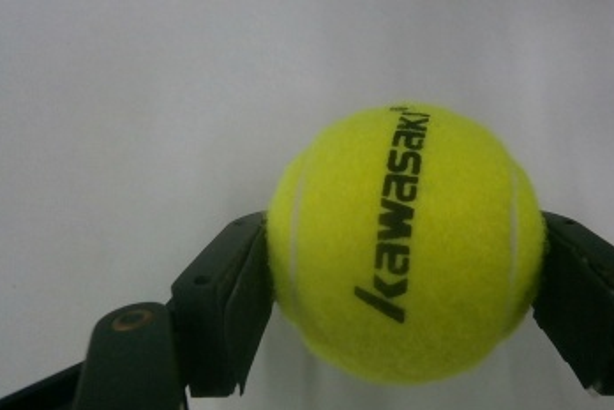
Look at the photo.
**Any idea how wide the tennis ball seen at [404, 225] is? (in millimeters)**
It measures about 51 millimeters.

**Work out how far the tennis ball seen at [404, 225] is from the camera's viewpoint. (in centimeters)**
The camera is 5.8 centimeters from the tennis ball seen at [404, 225].

